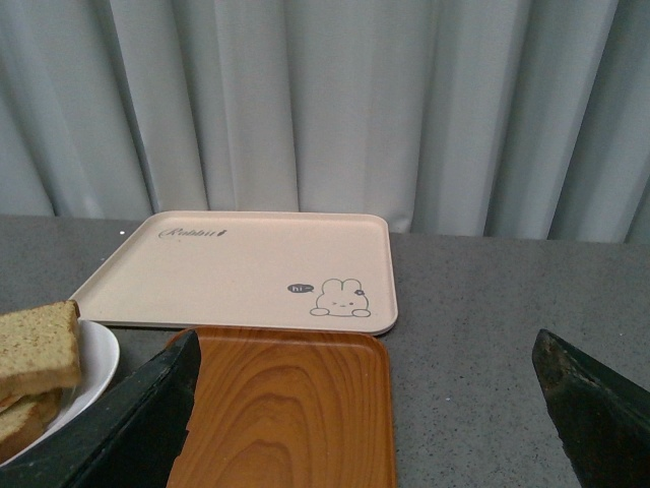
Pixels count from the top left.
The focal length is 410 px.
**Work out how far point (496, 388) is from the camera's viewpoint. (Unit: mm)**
Point (496, 388) sits about 370 millimetres away.

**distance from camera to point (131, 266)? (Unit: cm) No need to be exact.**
Looks like 55 centimetres.

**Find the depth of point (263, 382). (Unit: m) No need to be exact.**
Close to 0.37 metres.

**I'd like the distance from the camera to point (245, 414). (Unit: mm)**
It's about 346 millimetres away.

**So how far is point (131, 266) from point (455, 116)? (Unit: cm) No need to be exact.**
It's about 49 centimetres.

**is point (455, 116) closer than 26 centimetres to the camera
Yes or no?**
No

